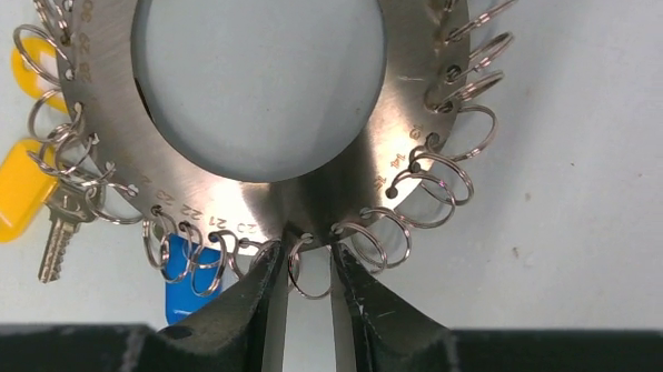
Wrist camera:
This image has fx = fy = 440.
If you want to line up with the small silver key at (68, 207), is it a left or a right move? Left for the small silver key at (68, 207).
